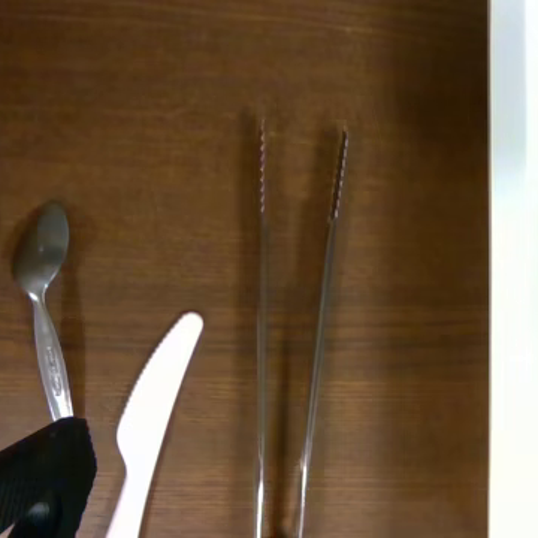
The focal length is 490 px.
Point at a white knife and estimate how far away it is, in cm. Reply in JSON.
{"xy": [150, 405], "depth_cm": 23.8}
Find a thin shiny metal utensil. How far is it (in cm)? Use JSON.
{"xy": [342, 157], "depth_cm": 24.8}
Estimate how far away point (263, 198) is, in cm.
24.4
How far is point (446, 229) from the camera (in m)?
0.25
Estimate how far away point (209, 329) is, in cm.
24.2
